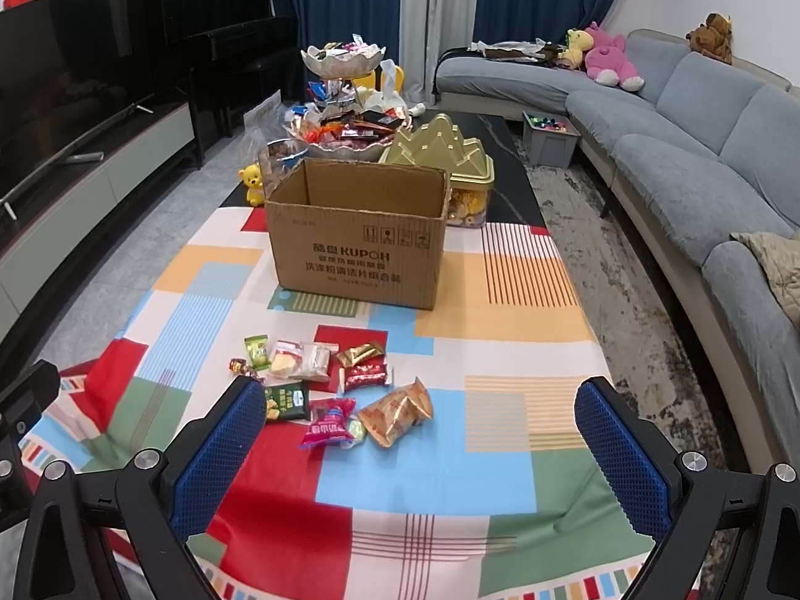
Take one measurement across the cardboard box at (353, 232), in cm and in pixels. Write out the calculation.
True span ≈ 20.4 cm
Opposite edges: (345, 297), (363, 162)
Span in the image = √((363 - 345)² + (297 - 162)²) = 136 px
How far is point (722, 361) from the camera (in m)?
0.702
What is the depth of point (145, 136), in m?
1.263
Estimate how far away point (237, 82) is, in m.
1.901
